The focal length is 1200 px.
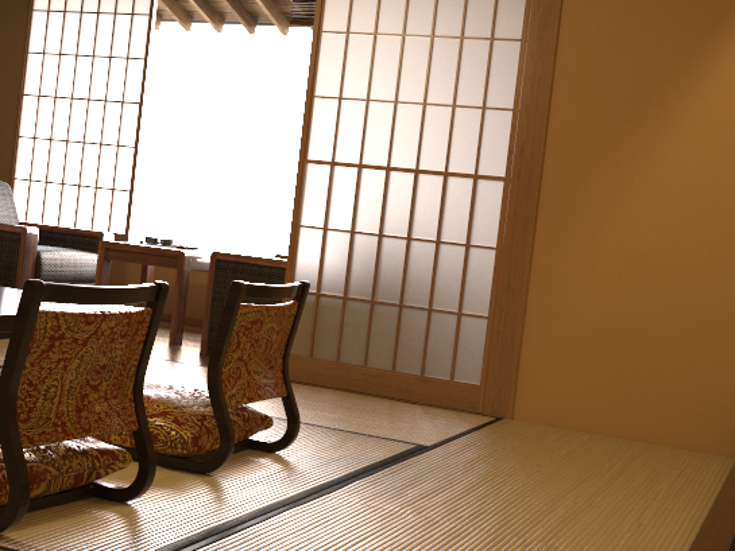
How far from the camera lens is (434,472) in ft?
12.2

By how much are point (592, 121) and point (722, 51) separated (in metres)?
0.56

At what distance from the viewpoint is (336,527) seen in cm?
291

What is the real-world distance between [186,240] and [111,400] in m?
10.1

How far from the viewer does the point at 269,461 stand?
3.58 metres

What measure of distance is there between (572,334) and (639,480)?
1.03m

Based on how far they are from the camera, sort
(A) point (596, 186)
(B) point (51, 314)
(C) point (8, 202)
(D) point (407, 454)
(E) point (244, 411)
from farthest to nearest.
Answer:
(C) point (8, 202) > (A) point (596, 186) > (D) point (407, 454) > (E) point (244, 411) > (B) point (51, 314)

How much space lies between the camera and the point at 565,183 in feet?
16.3

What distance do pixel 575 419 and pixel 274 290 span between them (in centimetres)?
198

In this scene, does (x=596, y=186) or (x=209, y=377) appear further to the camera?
(x=596, y=186)

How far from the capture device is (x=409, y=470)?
3.71 metres

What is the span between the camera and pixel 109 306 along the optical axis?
13.5 ft

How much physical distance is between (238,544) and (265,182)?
11.6m

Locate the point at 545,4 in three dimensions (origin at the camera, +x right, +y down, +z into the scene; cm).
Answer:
(74, -113, 499)

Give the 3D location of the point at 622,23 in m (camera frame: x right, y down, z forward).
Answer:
(1.03, -1.02, 4.89)

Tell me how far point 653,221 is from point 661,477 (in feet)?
3.82

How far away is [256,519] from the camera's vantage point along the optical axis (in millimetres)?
2887

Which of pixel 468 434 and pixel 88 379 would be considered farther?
pixel 468 434

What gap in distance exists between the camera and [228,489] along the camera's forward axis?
3.16 metres

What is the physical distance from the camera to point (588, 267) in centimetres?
494

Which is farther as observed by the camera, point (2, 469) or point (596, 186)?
point (596, 186)

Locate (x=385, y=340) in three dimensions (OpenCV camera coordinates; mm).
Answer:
(109, 416, 7718)

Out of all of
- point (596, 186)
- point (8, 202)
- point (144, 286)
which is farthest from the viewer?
point (8, 202)
